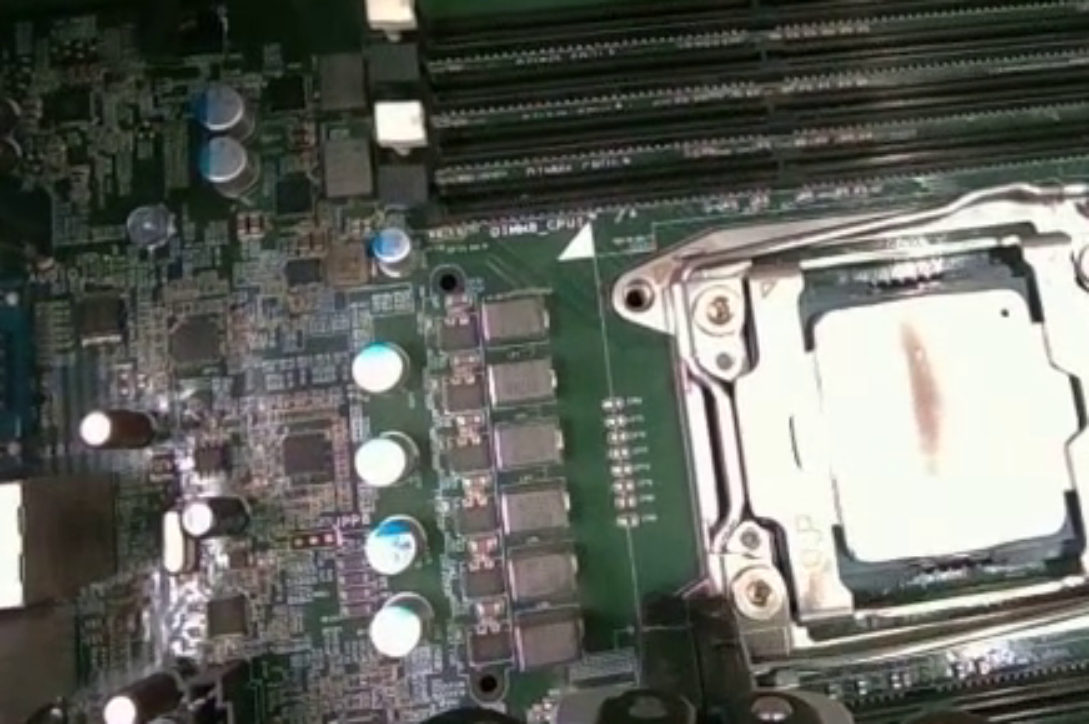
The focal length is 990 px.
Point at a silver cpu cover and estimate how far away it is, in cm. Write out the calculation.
Location: (937, 460)
Edges: (892, 214), (961, 643)
Size in the image = sqrt((961 - 892)^2 + (643 - 214)^2) = 435 px
True size ≈ 7.4 cm
Depth = focal length * true size / size in the image = 990 * 7.4 / 435 = 16.8 cm
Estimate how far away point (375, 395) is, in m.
0.166
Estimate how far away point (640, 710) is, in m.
0.108
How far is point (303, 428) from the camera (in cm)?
16.5
